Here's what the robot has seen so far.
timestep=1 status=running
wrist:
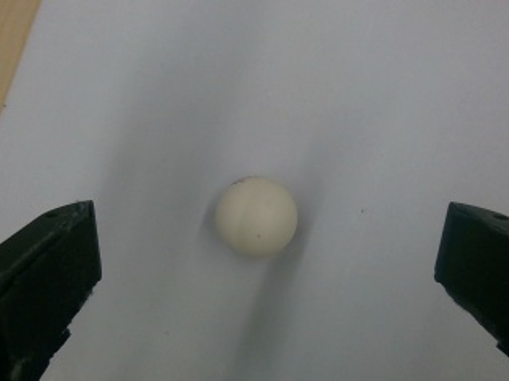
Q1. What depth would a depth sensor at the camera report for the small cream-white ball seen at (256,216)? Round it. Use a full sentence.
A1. The small cream-white ball seen at (256,216) is at a depth of 16 centimetres.

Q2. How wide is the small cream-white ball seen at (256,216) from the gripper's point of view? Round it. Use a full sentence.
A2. The physical width of the small cream-white ball seen at (256,216) comes out to 4 centimetres.

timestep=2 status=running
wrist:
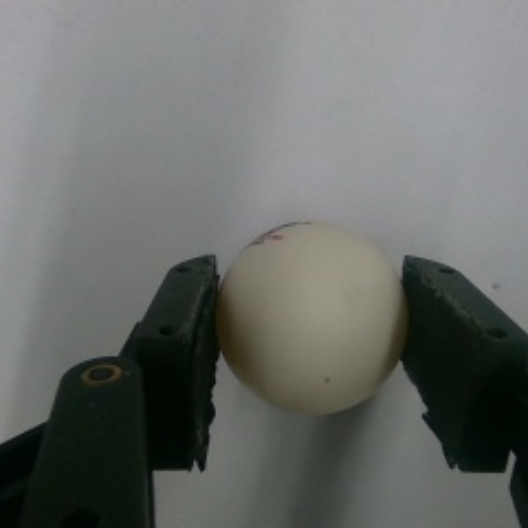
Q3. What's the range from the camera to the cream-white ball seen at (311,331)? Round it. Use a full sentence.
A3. In camera coordinates, the cream-white ball seen at (311,331) has a depth of 8 centimetres.

